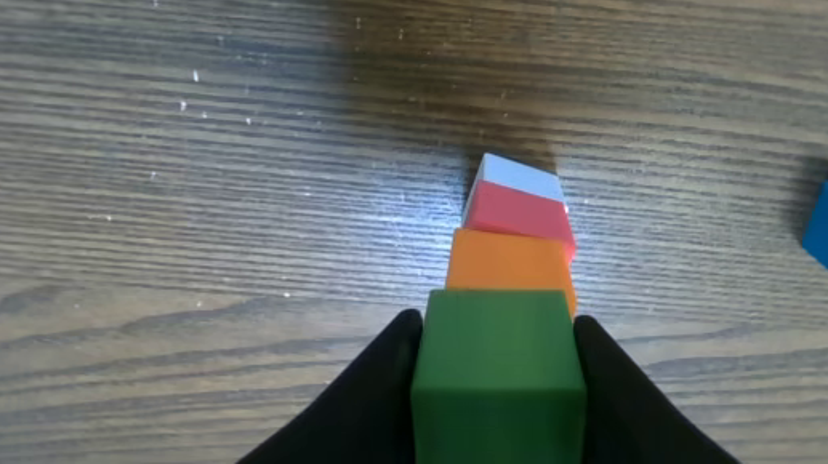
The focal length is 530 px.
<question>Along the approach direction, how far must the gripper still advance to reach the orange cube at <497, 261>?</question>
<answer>1.9 cm</answer>
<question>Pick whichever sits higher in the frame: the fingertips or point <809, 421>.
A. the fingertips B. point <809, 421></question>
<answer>A.</answer>
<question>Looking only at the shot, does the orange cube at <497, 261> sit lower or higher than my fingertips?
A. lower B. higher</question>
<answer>B.</answer>
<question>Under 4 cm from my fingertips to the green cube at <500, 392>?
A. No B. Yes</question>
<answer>B.</answer>
